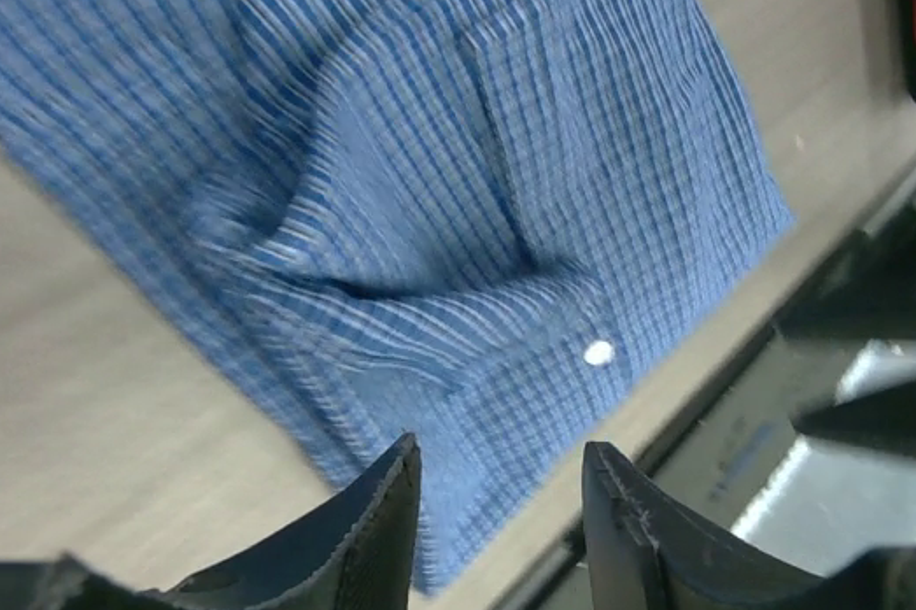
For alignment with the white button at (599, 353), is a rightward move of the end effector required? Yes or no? yes
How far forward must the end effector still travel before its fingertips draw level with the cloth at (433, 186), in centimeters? roughly 12.0 cm
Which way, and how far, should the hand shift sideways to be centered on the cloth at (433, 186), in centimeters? 2.6 cm to the left
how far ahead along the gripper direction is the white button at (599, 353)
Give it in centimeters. roughly 12.3 cm
